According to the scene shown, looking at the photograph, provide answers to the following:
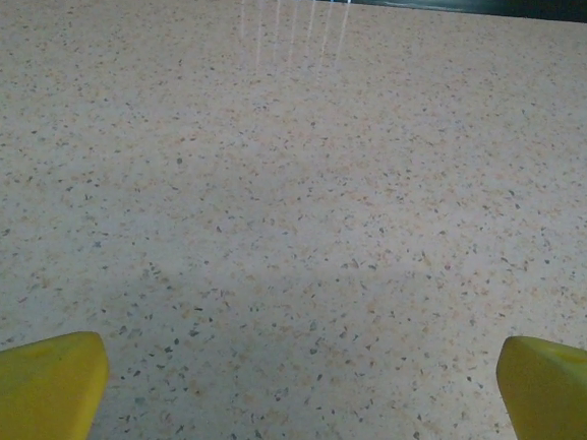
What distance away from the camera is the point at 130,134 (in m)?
0.25

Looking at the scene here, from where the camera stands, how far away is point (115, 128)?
251 millimetres

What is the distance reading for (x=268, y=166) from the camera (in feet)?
0.80

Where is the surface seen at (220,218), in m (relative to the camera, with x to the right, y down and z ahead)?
(-0.040, -0.001, 0.215)

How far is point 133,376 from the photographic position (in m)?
0.16

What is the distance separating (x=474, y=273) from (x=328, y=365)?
0.317ft

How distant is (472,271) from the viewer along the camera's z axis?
0.21 metres

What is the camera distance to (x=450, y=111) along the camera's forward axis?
0.30 meters

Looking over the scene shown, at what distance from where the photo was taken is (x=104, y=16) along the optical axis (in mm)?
336

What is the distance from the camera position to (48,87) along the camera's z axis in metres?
0.27

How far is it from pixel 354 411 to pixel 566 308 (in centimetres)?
12.8

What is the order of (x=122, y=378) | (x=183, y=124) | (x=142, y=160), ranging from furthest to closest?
(x=183, y=124), (x=142, y=160), (x=122, y=378)

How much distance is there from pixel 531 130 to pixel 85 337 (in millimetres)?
327

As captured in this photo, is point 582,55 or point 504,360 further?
point 582,55

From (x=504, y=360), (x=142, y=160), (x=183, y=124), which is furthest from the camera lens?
(x=183, y=124)

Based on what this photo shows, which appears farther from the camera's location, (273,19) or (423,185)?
(273,19)

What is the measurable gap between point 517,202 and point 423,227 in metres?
0.07

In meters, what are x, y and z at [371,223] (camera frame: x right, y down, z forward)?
(0.045, 0.002, 0.225)

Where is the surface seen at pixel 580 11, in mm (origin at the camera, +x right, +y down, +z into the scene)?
(323, -235, 436)

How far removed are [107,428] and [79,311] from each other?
5.2cm

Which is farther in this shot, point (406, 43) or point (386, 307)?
point (406, 43)

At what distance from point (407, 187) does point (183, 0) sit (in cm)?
28.8

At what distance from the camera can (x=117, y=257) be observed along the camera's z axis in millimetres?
194
